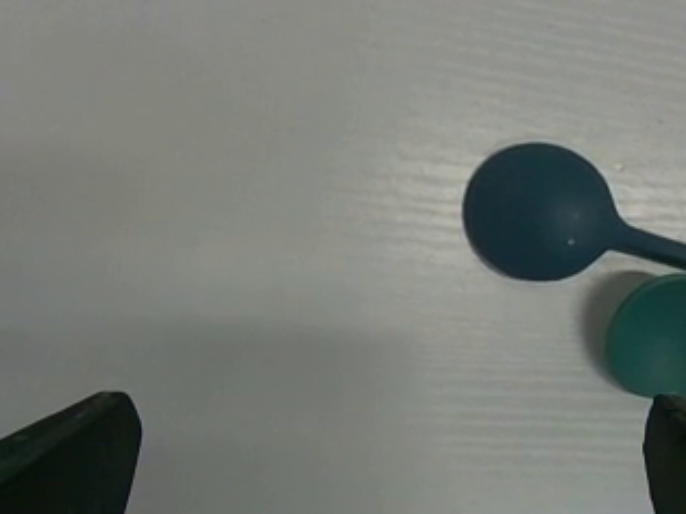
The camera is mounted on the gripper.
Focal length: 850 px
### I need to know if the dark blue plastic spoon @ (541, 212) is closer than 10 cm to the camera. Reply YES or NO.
NO

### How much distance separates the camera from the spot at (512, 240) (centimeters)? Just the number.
25.3

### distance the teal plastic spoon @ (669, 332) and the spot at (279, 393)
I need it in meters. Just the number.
0.120

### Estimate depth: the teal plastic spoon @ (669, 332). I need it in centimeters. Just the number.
25.3

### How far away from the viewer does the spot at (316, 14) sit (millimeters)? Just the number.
251

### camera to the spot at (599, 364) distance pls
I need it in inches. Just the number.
10.3

